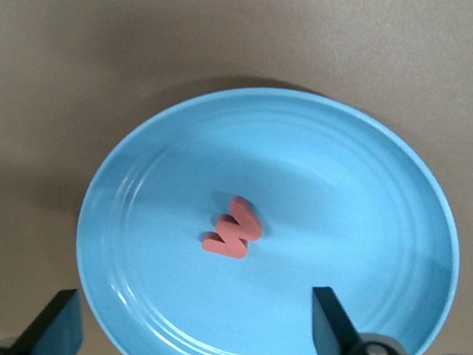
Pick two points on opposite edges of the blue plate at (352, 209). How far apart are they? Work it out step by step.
Actual size: about 19.0 cm
Opposite edges: (77, 241), (457, 241)
Size in the image = 457 - 77 = 380 px
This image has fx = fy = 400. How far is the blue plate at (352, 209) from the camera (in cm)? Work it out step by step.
Depth = focal length * actual size / size in the image = 400 * 19.0 / 380 = 20.0 cm
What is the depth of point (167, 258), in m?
0.233
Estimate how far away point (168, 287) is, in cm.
23.8
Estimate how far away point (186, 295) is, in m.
0.239
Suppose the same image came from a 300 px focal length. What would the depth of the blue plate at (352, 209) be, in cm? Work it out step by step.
Depth = focal length * actual size / size in the image = 300 * 19.0 / 380 = 15.0 cm
